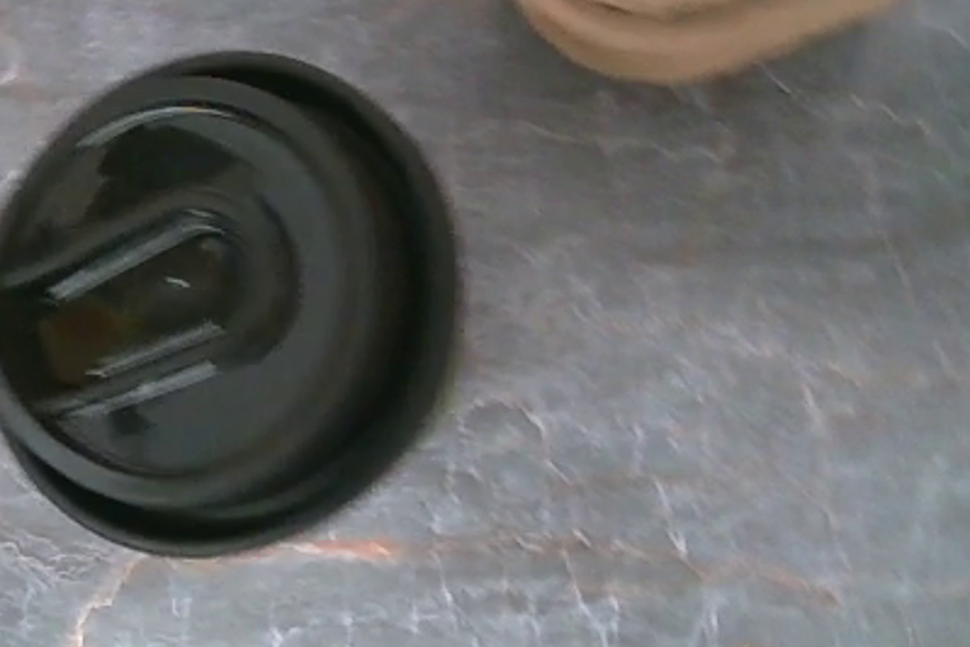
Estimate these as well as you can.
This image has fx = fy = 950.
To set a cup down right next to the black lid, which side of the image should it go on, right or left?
Left
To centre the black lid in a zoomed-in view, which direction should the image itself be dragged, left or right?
Right
